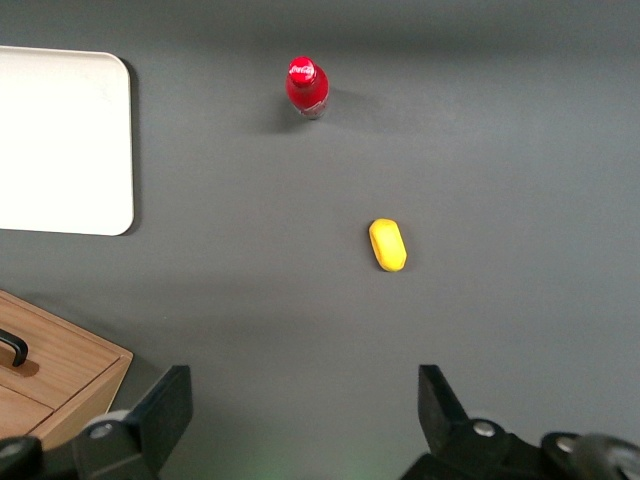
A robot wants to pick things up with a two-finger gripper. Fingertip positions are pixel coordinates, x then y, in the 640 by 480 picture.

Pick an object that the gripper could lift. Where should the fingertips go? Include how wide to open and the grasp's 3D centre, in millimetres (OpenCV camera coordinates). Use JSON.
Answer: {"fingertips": [[291, 108], [325, 55]], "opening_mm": 67, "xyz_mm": [-18, -173, 421]}

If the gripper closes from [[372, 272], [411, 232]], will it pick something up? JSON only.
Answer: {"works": true}

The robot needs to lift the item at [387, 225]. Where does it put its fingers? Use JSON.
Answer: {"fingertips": [[366, 250], [406, 236]]}

